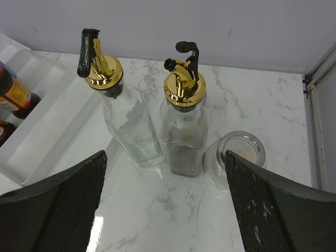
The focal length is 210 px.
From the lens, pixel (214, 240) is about three hundred forty-seven millimetres away.
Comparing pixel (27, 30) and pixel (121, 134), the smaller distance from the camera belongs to pixel (121, 134).
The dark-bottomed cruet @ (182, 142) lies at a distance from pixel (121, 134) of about seventy-seven millimetres.
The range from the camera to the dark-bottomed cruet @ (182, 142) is two hundred thirty-three millimetres.
